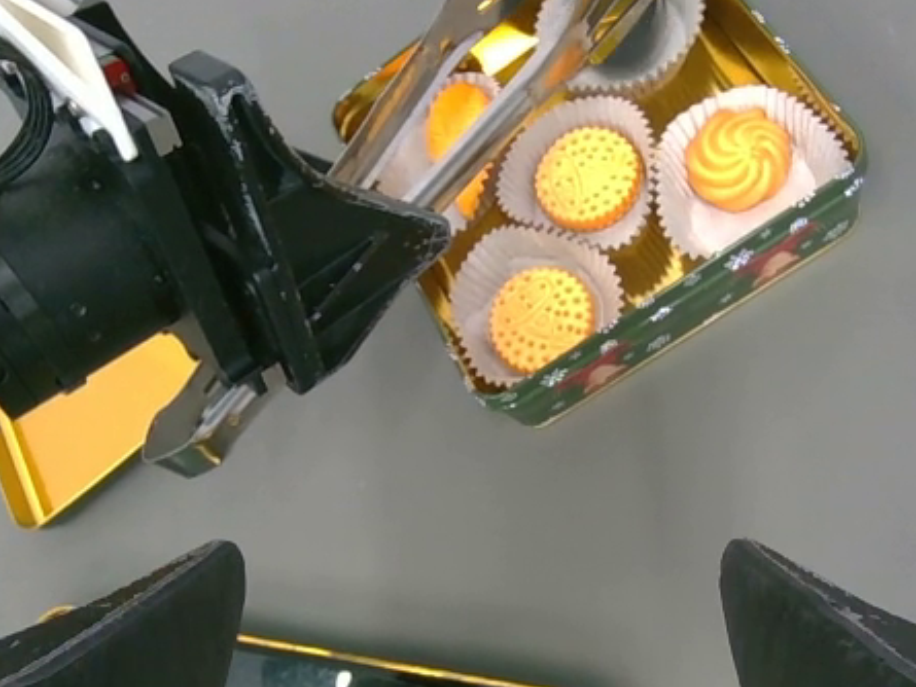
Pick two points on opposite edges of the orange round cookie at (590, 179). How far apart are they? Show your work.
Physical size ≈ 4.8 cm
Edges: (536, 179), (643, 179)
Apparent size = 643 - 536 = 107 px
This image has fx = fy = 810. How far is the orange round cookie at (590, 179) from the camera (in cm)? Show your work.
Depth = focal length × physical size / apparent size = 810 × 4.8 / 107 = 36.3 cm
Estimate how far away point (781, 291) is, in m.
0.34
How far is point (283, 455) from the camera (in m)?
0.41
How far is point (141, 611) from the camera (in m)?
0.11
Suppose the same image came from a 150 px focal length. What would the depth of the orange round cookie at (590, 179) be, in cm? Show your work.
Depth = focal length × physical size / apparent size = 150 × 4.8 / 107 = 6.7 cm
